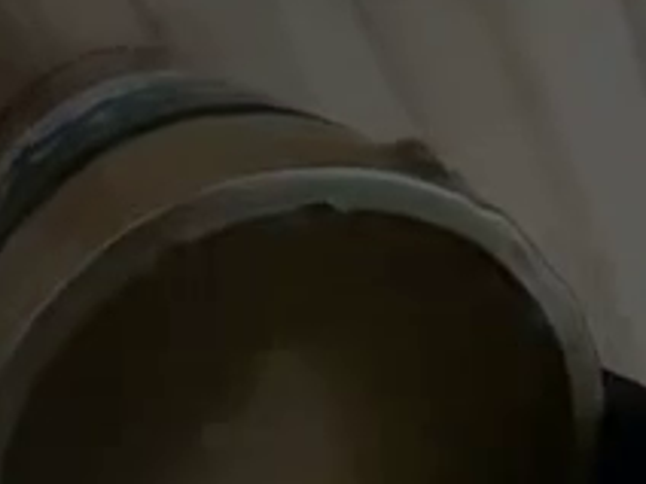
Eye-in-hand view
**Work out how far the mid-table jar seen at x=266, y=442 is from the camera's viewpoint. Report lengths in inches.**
3.8 inches.

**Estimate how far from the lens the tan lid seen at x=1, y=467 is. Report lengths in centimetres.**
8.3 centimetres.

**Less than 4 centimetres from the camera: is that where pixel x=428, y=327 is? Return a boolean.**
False

